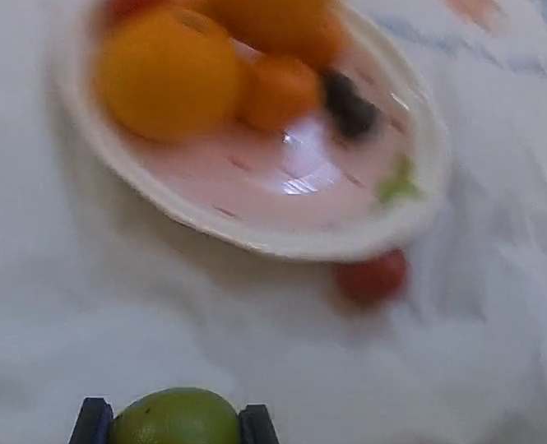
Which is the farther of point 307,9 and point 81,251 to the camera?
point 307,9

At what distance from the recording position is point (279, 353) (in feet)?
0.675

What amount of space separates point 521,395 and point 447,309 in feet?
0.193

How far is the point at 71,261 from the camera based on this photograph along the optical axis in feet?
0.605

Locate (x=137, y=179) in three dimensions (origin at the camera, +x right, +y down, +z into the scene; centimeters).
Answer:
(-5.2, -1.7, 19.1)

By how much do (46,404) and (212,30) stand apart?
0.167m

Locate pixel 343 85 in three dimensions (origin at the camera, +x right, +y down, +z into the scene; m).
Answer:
(0.042, -0.078, 0.285)

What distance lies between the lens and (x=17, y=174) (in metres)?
0.187

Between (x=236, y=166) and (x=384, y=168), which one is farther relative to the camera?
(x=384, y=168)

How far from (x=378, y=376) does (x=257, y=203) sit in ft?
0.315

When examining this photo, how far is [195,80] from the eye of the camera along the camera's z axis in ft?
0.663

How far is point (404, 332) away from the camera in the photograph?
234 millimetres

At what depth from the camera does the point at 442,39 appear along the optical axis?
35.6cm

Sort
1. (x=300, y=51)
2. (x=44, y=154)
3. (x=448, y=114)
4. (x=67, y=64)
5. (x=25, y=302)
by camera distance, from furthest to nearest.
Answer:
(x=448, y=114), (x=300, y=51), (x=67, y=64), (x=44, y=154), (x=25, y=302)

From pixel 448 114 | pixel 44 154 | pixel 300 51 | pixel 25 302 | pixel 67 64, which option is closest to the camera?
pixel 25 302

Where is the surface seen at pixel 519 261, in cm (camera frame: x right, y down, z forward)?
(15.0, 1.9, 28.1)

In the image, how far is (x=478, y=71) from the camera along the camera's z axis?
1.167 ft

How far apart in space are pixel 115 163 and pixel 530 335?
227 millimetres

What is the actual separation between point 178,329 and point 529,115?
321 mm

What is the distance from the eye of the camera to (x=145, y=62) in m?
0.198

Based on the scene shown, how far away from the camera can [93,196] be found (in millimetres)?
200

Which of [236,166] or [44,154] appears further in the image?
[236,166]

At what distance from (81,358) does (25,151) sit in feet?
0.298
